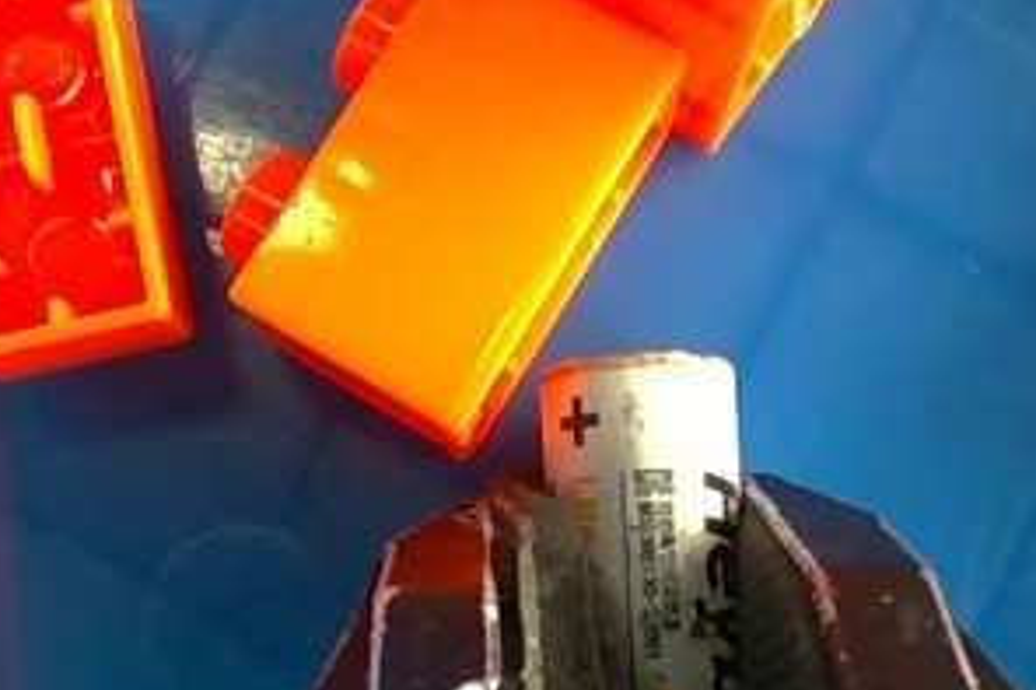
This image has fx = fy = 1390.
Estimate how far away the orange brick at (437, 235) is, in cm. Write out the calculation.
Physical size ≈ 3.3 cm
Edges: (344, 379), (588, 7)
Size in pixels = √((588 − 344)² + (379 − 7)²) = 445 px
Depth = focal length × physical size / size in pixels = 1390 × 3.3 / 445 = 10.3 cm
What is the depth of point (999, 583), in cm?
11.7
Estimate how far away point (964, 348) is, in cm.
11.9
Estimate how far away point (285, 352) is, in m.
0.119
